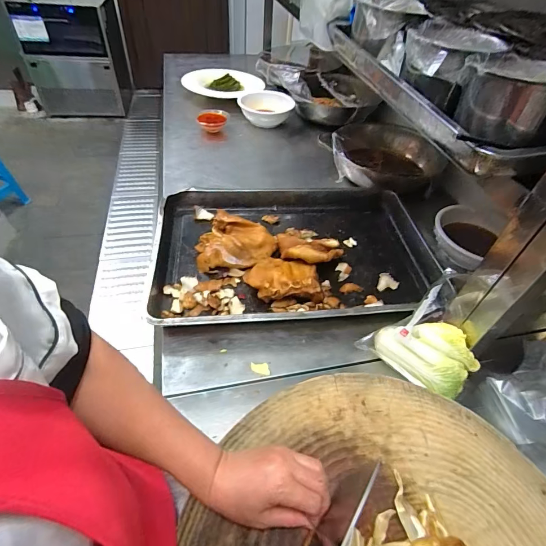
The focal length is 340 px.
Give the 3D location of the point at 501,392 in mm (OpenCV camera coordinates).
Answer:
(375, 197, 558)

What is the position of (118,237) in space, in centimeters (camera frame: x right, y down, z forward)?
(-93.0, -21.2, 204.0)

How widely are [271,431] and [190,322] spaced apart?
0.23 m

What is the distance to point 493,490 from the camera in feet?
1.33

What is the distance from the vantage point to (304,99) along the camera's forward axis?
1199 millimetres

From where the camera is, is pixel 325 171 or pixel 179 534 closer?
pixel 179 534

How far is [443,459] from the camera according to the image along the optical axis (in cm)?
42.6

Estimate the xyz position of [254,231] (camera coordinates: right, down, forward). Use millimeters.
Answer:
(-42, -92, 753)

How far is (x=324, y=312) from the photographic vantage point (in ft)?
1.98

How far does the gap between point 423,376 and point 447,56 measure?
47.4 cm

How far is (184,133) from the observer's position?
3.810ft

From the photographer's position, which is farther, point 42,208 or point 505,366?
point 42,208

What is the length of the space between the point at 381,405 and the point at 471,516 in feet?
0.48

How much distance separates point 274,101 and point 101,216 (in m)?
1.55

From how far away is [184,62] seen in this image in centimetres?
162.2

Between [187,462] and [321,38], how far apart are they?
0.91 metres

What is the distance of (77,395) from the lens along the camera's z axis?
11.53 inches

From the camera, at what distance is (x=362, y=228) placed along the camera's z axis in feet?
2.82

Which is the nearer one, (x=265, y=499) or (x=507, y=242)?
(x=265, y=499)

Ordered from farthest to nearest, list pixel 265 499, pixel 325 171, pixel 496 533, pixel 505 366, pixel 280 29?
pixel 280 29 → pixel 325 171 → pixel 505 366 → pixel 496 533 → pixel 265 499

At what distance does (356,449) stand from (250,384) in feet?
0.65

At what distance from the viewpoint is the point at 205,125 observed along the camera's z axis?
44.25 inches

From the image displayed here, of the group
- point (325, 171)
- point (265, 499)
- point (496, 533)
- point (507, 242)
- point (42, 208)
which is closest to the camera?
point (265, 499)
